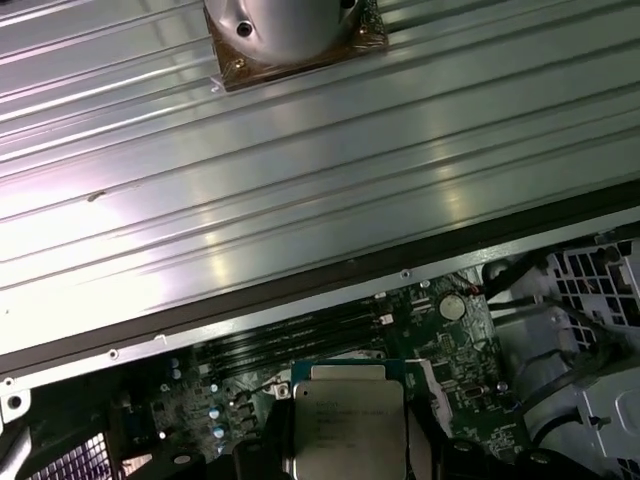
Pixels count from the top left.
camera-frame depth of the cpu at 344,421 Maybe 149 millimetres.
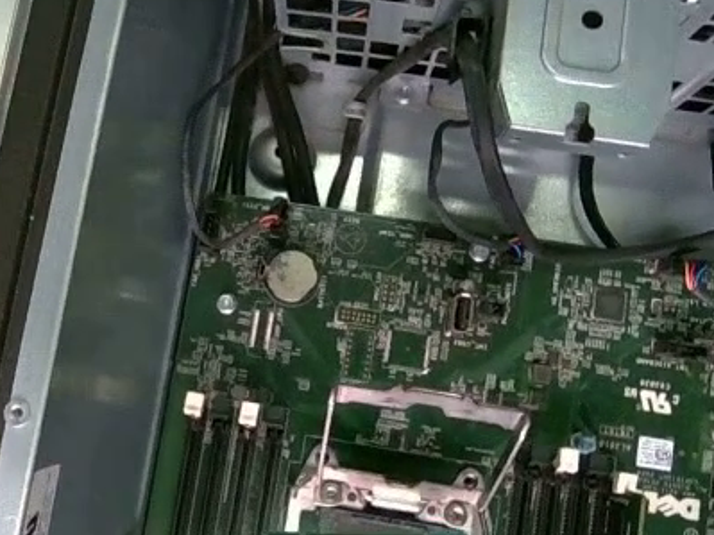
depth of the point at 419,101 Maybe 302 millimetres.
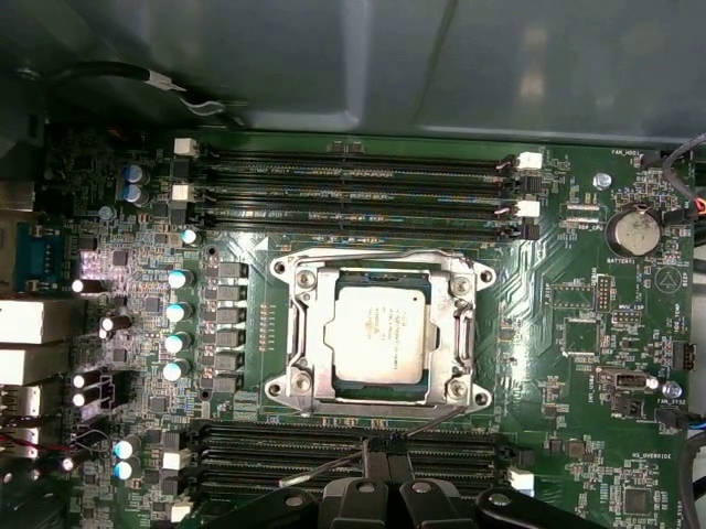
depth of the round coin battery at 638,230 Maybe 194 millimetres.
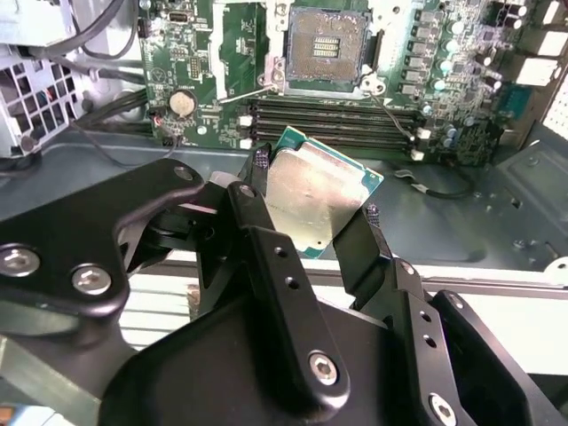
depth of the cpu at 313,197 Maybe 154 millimetres.
